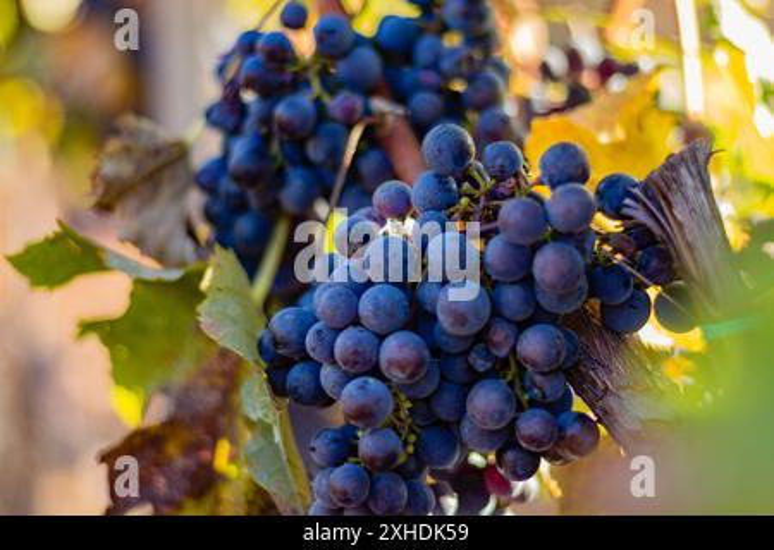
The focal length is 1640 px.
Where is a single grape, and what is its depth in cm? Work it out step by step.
Position in the image: (405, 356)
Edges: (398, 332), (410, 382)
Size in pixels = sqrt((410 - 398)^2 + (382 - 332)^2) = 51 px
Real size ≈ 1.3 cm
Depth = focal length * real size / size in pixels = 1640 * 1.3 / 51 = 41.8 cm
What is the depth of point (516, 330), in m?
0.43
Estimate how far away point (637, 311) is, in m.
0.44
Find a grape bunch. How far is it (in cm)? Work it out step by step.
Position in the image: (461, 327)
Edges: (310, 513), (589, 165)
Size in pixels = sqrt((589 - 310)^2 + (513 - 165)^2) = 446 px
Real size ≈ 11.8 cm
Depth = focal length * real size / size in pixels = 1640 * 11.8 / 446 = 43.4 cm
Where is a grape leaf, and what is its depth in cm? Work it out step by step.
Position in the image: (257, 397)
Edges: (215, 253), (291, 511)
Size in pixels = sqrt((291 - 215)^2 + (511 - 253)^2) = 269 px
Real size ≈ 8.2 cm
Depth = focal length * real size / size in pixels = 1640 * 8.2 / 269 = 50.0 cm
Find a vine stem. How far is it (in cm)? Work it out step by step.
Position in the image: (270, 262)
Edges: (257, 305), (286, 217)
Size in pixels = sqrt((286 - 257)^2 + (305 - 217)^2) = 93 px
Real size ≈ 3.2 cm
Depth = focal length * real size / size in pixels = 1640 * 3.2 / 93 = 56.4 cm
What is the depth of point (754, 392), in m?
0.38
